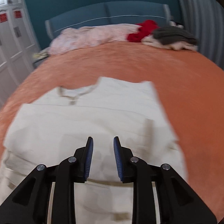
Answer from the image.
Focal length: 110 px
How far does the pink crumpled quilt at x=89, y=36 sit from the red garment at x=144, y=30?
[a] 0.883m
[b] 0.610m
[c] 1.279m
[b] 0.610m
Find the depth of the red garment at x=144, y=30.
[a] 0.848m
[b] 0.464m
[a] 0.848m
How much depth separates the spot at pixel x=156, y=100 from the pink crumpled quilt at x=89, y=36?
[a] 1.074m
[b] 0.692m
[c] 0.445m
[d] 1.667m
[b] 0.692m
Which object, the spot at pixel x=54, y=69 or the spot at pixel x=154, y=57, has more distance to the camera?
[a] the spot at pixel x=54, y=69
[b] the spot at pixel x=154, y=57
[a] the spot at pixel x=54, y=69
